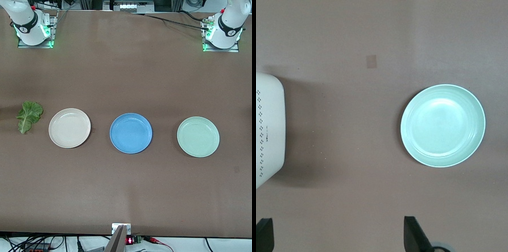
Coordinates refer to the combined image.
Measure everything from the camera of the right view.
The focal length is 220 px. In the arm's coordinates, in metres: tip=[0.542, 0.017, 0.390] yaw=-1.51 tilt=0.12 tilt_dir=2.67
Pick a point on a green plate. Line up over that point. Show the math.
Green plate: pixel (443, 125)
Where the gripper would land: (359, 133)
Gap right in the picture: about 0.208 m
Gap up in the picture: about 0.020 m
Picture right, in the arm's axes = (cos(yaw), sin(yaw)) = (cos(-1.51), sin(-1.51)) = (0.061, -0.998)
Picture up, in the arm's axes = (-sin(yaw), cos(yaw)) = (0.998, 0.061)
Move = gap right * picture right + gap up * picture up = 0.208 * (0.061, -0.998) + 0.020 * (0.998, 0.061) = (0.033, -0.206) m
Goal = tip + move = (0.542, 0.017) + (0.033, -0.206) = (0.575, -0.189) m
Distance to move = sqrt(0.033^2 + (-0.206)^2) = 0.209 m
Lined up before the move (within 0.02 m)? 0.209 >= 0.02, so no
